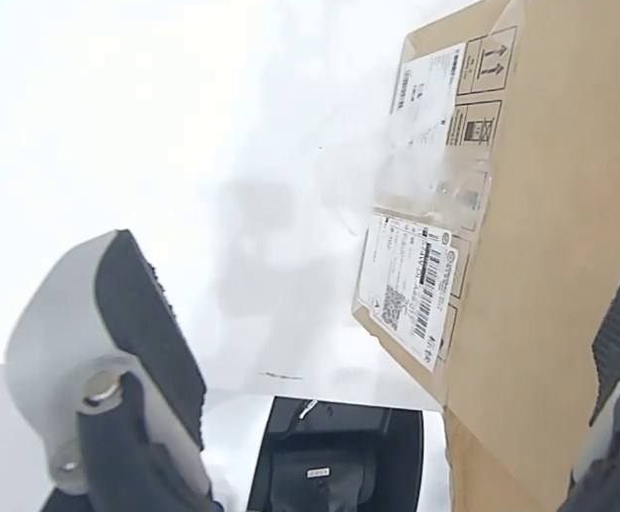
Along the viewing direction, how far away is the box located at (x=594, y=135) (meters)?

0.167

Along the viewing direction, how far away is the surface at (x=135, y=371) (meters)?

0.089

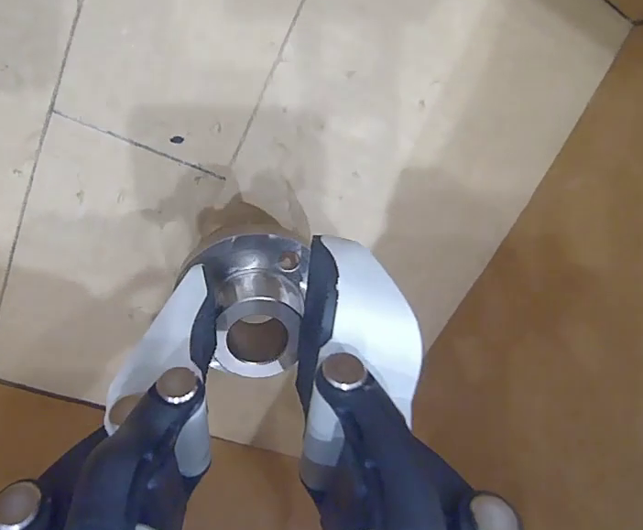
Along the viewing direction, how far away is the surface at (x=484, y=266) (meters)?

0.196

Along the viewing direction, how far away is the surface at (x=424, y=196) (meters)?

0.177

